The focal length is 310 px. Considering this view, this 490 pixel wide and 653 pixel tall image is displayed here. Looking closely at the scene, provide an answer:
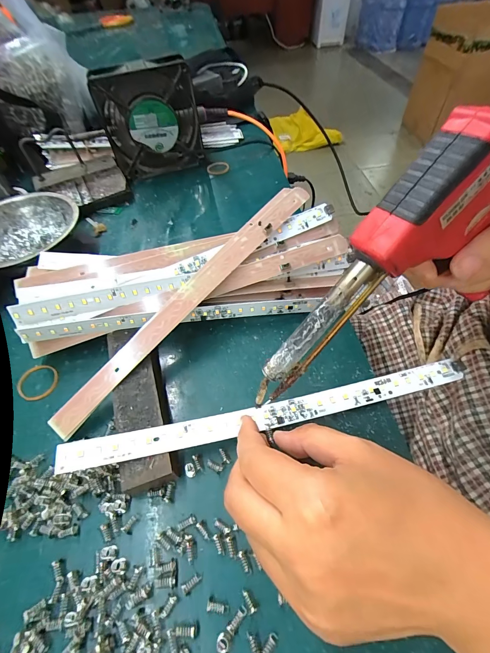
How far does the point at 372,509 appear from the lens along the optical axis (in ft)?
0.424

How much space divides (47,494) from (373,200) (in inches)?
71.38

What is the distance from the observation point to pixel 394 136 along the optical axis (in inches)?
79.20

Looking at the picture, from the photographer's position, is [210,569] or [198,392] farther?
[198,392]

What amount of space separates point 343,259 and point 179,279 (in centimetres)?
14.6

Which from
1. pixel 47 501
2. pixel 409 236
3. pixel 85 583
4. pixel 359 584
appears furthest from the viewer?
pixel 47 501

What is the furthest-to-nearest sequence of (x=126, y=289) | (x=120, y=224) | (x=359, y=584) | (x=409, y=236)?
(x=120, y=224) > (x=126, y=289) > (x=409, y=236) > (x=359, y=584)

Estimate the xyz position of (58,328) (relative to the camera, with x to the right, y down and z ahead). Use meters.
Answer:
(-0.149, 0.002, 0.247)

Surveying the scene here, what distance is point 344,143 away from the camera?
1958mm

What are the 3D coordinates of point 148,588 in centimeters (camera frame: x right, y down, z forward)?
(-5.3, 14.5, 17.2)

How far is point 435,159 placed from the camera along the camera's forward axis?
0.146m

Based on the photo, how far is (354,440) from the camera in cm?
17.3

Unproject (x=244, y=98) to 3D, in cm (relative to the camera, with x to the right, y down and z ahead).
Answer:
(0.0, -43.8, 59.5)

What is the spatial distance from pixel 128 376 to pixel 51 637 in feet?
0.478

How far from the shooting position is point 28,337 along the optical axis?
243mm

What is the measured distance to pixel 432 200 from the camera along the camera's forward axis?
0.144 meters

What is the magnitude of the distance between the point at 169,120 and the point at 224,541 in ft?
1.501

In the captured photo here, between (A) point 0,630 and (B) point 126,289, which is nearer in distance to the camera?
(A) point 0,630

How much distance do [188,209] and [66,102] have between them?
0.277 metres

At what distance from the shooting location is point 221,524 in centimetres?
18.7

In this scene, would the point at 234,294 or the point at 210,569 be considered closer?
the point at 210,569

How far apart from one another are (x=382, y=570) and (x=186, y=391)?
165 millimetres

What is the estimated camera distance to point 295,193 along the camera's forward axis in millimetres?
289
